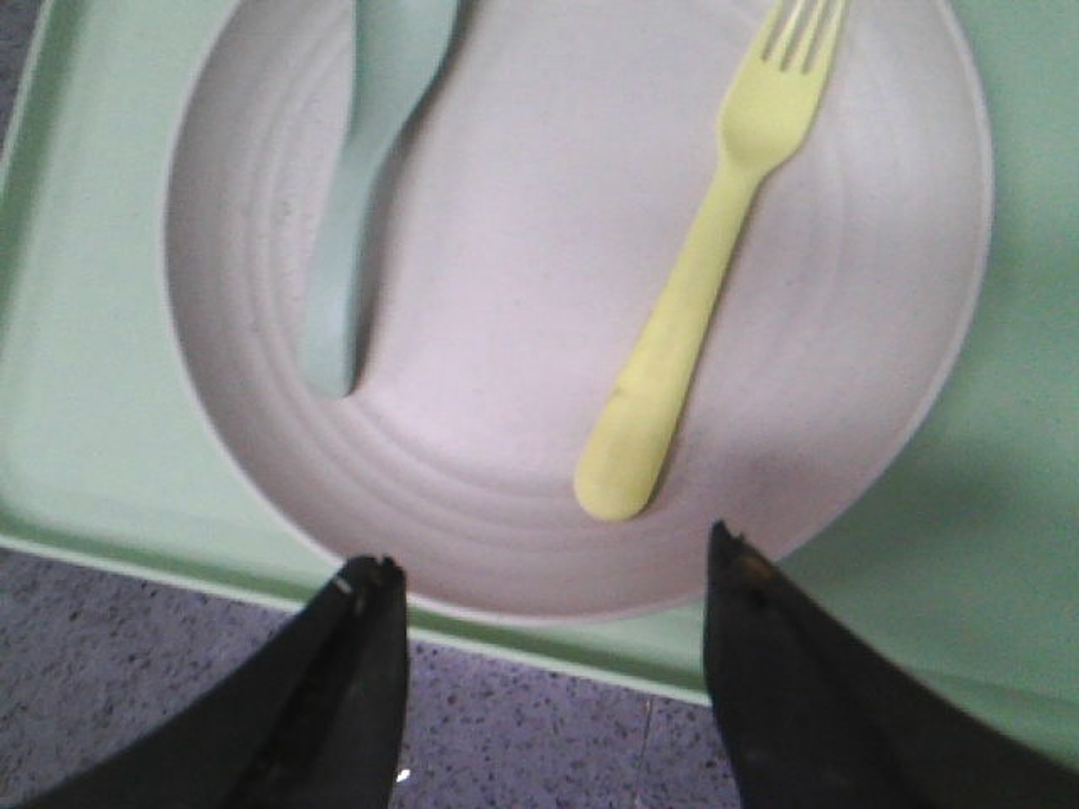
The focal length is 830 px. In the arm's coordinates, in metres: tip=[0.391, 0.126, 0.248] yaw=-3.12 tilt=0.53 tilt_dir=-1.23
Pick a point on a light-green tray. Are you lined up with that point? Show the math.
Light-green tray: pixel (950, 568)
Where the gripper would land: (627, 561)
Gap right in the picture: about 0.085 m
Gap up in the picture: about -0.004 m
Picture right, in the arm's axes = (cos(yaw), sin(yaw)) = (cos(-3.12), sin(-3.12)) = (-1.000, -0.022)
Picture up, in the arm's axes = (-sin(yaw), cos(yaw)) = (0.022, -1.000)
Move = gap right * picture right + gap up * picture up = 0.085 * (-1.000, -0.022) + (-0.004) * (0.022, -1.000) = (-0.085, 0.002) m
New position = tip + move = (0.391, 0.126) + (-0.085, 0.002) = (0.306, 0.128) m
Distance to move = sqrt((-0.085)^2 + 0.002^2) = 0.085 m
Lined up (within 0.02 m)? 0.085 >= 0.02, so no
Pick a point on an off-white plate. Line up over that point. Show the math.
Off-white plate: pixel (545, 189)
Where the gripper would land: (627, 561)
Gap right in the picture: about -0.022 m
Gap up in the picture: about 0.110 m
Picture right, in the arm's axes = (cos(yaw), sin(yaw)) = (cos(-3.12), sin(-3.12)) = (-1.000, -0.022)
Picture up, in the arm's axes = (-sin(yaw), cos(yaw)) = (0.022, -1.000)
Move = gap right * picture right + gap up * picture up = -0.022 * (-1.000, -0.022) + 0.110 * (0.022, -1.000) = (0.024, -0.110) m
New position = tip + move = (0.391, 0.126) + (0.024, -0.110) = (0.415, 0.016) m
Distance to move = sqrt(0.024^2 + (-0.110)^2) = 0.113 m
Lined up already (within 0.02 m)? 0.113 >= 0.02, so no
